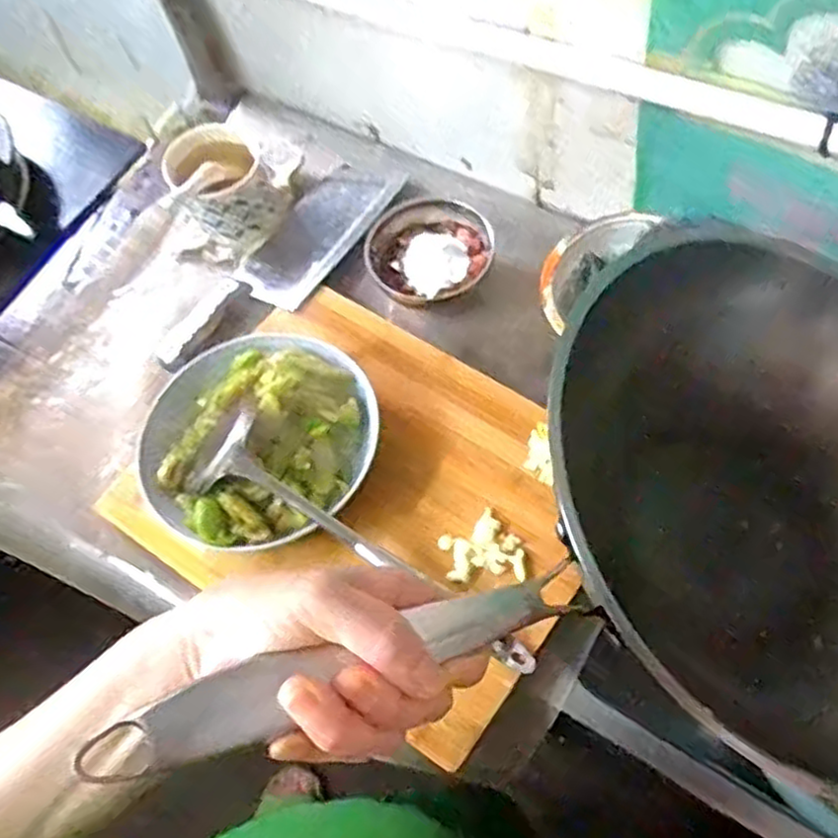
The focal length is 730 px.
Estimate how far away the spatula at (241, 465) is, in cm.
54.7
